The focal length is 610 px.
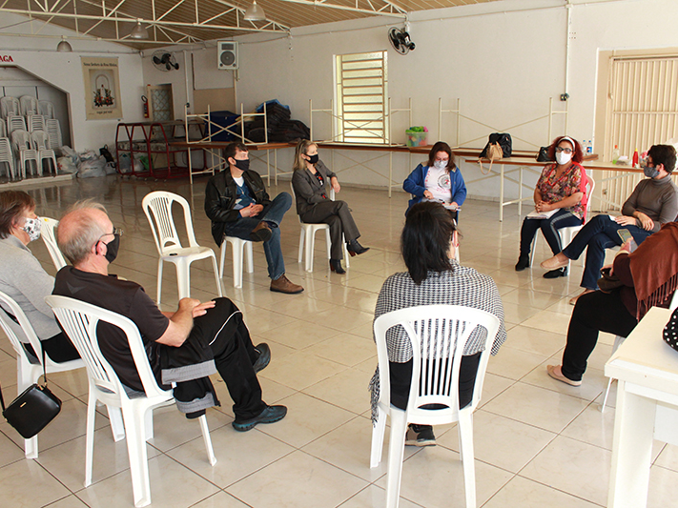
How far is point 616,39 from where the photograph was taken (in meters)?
7.07

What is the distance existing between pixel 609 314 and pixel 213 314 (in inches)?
67.5

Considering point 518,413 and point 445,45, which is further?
point 445,45

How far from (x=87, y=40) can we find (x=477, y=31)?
853 cm

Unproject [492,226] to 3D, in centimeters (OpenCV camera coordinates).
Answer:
(175, -32, 687)

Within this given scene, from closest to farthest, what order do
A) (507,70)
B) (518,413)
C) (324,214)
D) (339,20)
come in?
(518,413) → (324,214) → (507,70) → (339,20)

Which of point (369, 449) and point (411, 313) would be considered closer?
point (411, 313)

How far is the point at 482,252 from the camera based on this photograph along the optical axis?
18.5ft

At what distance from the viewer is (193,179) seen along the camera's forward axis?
40.2 ft

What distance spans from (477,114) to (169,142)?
643 centimetres

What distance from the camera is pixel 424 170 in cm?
526

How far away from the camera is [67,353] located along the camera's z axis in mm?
2568

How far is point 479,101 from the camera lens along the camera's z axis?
8.45 metres

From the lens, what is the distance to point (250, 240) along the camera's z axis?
15.3 ft

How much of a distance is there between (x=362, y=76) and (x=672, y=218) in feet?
22.3

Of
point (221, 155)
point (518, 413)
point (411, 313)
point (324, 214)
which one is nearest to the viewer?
point (411, 313)

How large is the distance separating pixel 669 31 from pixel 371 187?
4940 millimetres

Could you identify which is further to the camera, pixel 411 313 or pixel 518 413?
pixel 518 413

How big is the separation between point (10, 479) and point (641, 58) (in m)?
7.77

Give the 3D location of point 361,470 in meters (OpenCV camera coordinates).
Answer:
(0.09, 0.83, 2.33)

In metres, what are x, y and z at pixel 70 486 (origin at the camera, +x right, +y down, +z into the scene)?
(-1.01, 0.88, 2.31)

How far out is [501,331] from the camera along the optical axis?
2.13m

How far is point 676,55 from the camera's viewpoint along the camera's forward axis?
7.11m
